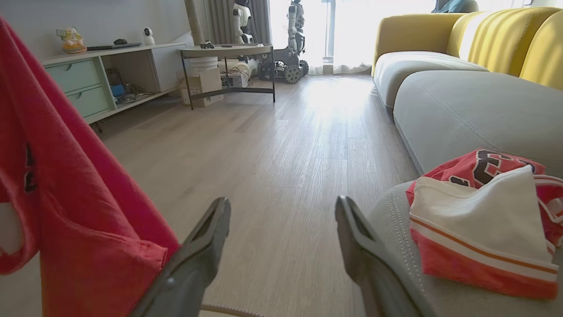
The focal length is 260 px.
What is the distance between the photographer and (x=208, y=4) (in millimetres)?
3397

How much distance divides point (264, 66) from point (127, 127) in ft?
6.792

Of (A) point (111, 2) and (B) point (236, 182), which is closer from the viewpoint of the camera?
(B) point (236, 182)

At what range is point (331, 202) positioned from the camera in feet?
3.312

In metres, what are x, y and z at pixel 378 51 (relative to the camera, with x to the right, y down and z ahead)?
(0.970, -1.067, 2.671)

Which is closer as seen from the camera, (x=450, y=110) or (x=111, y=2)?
(x=450, y=110)

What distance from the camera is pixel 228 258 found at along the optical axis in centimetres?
77.7

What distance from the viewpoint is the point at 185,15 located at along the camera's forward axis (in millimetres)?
2986

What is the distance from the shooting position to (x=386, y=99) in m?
1.760

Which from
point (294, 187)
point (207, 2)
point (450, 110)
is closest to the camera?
point (450, 110)

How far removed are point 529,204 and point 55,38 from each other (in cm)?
236.8

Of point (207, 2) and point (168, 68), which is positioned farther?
point (207, 2)

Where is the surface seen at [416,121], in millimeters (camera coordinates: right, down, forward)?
(562, -154, 1111)

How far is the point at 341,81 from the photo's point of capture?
3.220 m

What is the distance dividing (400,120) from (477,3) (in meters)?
2.221

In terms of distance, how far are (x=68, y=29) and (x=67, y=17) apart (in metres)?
0.188

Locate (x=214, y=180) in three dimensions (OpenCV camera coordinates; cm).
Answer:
(-30.4, 9.9, 119.9)

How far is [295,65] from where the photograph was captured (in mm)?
3256

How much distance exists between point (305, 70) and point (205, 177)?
2708 millimetres

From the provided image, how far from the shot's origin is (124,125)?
2.006 meters

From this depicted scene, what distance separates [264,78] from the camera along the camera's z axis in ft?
11.587

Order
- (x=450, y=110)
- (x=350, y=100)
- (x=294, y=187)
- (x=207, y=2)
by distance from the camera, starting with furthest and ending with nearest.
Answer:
(x=207, y=2) > (x=350, y=100) > (x=294, y=187) > (x=450, y=110)

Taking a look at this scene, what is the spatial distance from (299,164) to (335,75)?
8.743ft
